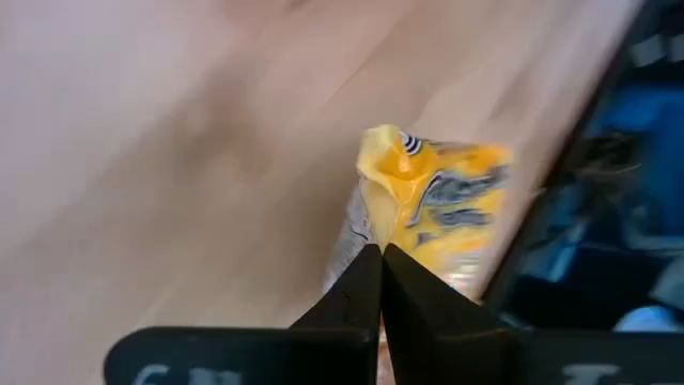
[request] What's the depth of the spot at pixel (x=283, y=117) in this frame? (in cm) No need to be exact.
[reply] It's 16 centimeters away.
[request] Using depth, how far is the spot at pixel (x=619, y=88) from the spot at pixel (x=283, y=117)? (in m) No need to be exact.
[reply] 0.36 meters
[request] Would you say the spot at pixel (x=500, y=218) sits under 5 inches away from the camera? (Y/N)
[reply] N
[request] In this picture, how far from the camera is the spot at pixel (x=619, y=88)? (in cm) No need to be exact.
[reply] It's 34 centimeters away.
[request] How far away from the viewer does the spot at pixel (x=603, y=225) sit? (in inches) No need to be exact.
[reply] Looks like 11 inches.
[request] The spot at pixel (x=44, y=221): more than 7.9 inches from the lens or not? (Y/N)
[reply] N
